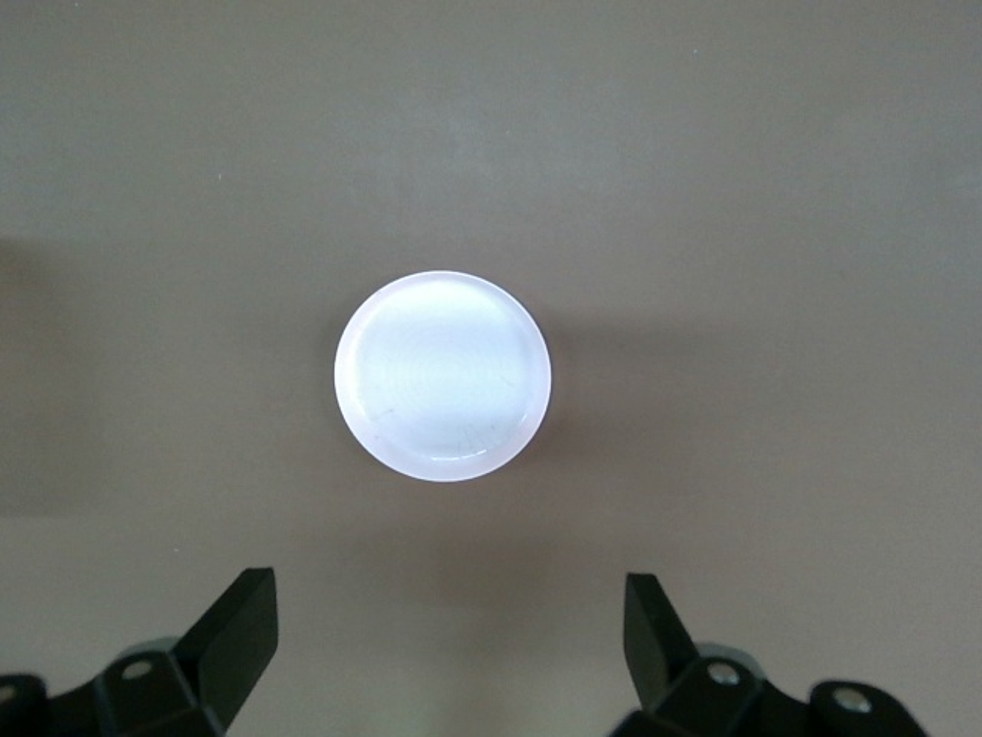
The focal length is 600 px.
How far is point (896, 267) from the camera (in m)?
0.50
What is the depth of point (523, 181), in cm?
48.5
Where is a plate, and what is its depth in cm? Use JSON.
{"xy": [441, 364], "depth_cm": 51.7}
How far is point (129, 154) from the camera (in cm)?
48.2
